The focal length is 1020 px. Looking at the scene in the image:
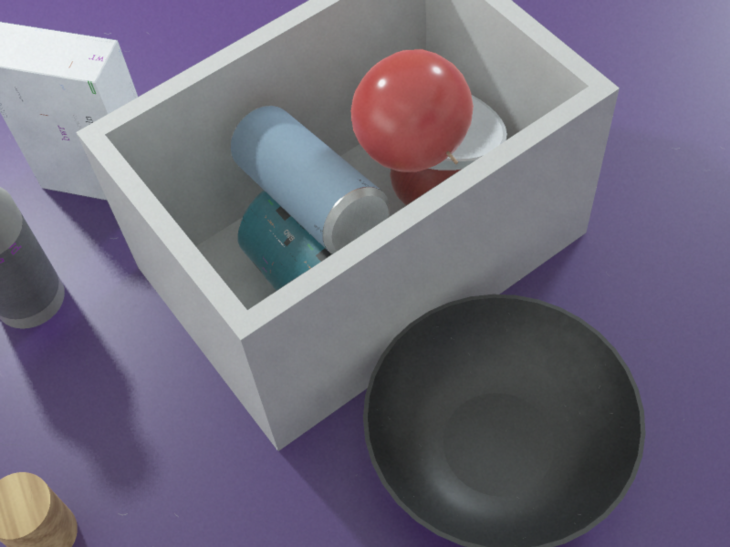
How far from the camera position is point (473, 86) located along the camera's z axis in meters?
0.807

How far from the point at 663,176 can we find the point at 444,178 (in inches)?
7.66

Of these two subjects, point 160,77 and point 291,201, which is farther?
point 160,77

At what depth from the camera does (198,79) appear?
0.698 metres

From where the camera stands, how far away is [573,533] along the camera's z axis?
0.636 metres

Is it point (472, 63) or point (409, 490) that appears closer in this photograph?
point (409, 490)

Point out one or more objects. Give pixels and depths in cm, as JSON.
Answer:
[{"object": "bowl", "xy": [504, 422], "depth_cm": 73.1}, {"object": "box", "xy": [59, 99], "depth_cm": 75.4}, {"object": "can", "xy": [307, 178], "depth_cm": 67.6}]

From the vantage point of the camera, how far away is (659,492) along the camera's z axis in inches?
27.64

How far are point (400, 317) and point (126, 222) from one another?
0.675 feet

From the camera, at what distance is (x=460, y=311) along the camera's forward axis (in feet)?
2.401

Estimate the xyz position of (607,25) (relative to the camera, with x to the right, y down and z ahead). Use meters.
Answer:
(0.221, -0.226, 0.934)

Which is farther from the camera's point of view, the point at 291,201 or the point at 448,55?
the point at 448,55

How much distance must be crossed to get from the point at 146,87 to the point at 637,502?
552mm

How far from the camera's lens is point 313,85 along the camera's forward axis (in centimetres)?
77.9

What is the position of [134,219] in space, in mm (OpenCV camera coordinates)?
(-153, -36, 679)

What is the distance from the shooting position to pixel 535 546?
633 millimetres

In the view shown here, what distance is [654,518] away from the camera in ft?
2.274

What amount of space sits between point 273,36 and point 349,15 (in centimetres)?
6.7
